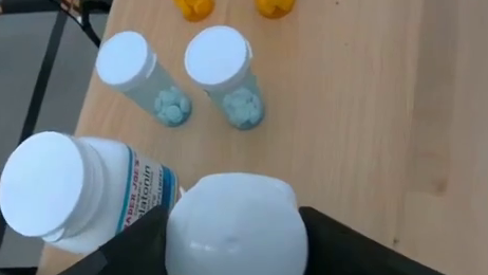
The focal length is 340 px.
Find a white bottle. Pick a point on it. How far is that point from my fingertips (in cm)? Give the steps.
Where the fingertips would meet: pixel (234, 227), depth ~ 11.0 cm
White bottle: pixel (80, 185), depth ~ 11.7 cm
Ahead = object depth - fingertip depth = 11.7 - 11.0 = 0.7 cm
Right of the fingertips ~ -5.2 cm
Down from the fingertips ~ -1.3 cm
Straight-line distance = sqrt(ahead**2 + right**2 + down**2) = sqrt(0.7**2 + (-5.2)**2 + (-1.3)**2) = 5.4 cm
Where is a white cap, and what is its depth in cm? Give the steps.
Location: (126, 58)
Edge pixels: (101, 78), (148, 43)
Apparent span = sqrt((148 - 101)**2 + (78 - 43)**2) = 59 px
Physical span ~ 2.6 cm
Distance from the camera = focal length * physical span / apparent span = 340 * 2.6 / 59 = 15.0 cm
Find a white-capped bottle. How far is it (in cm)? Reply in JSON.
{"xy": [219, 54], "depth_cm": 13.6}
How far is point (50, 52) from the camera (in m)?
1.637
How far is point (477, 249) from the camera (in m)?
0.260
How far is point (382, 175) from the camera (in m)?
0.160
